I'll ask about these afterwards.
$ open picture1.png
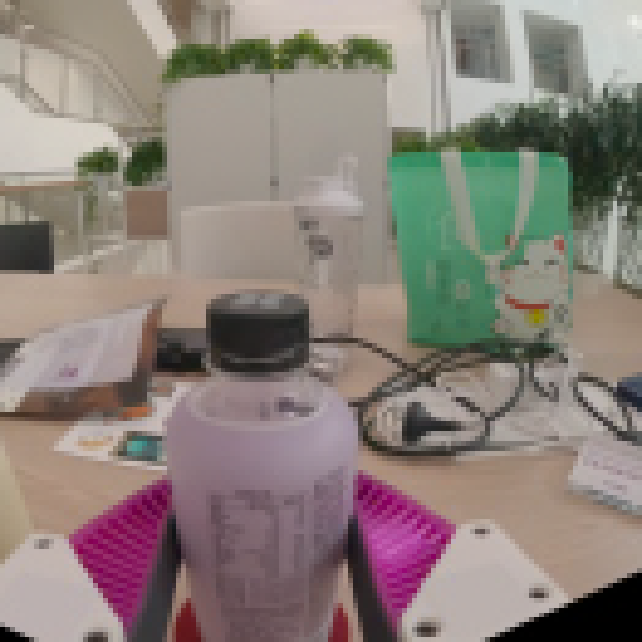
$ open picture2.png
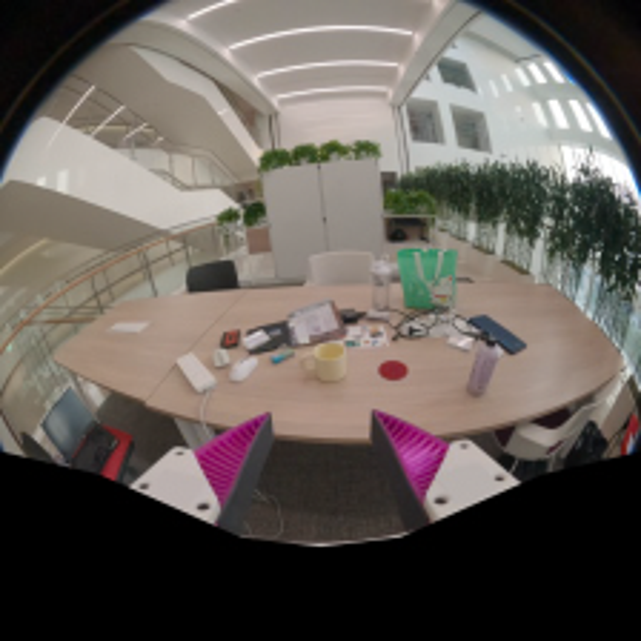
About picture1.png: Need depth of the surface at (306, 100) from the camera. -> 2.71m
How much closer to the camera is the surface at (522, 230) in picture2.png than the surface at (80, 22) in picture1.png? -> 1.51m
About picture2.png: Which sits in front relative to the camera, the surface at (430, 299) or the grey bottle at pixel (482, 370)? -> the grey bottle at pixel (482, 370)
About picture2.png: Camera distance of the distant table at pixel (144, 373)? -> 0.80m
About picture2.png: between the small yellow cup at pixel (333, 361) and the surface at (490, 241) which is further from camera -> the surface at (490, 241)
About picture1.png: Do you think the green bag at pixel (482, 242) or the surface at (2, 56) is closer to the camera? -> the green bag at pixel (482, 242)
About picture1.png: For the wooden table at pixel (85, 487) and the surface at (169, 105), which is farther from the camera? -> the surface at (169, 105)
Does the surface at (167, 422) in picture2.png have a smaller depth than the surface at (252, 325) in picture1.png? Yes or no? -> no
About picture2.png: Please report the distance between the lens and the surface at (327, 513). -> 1.18m
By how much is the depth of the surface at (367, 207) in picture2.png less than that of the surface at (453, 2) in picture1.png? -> 1.76m
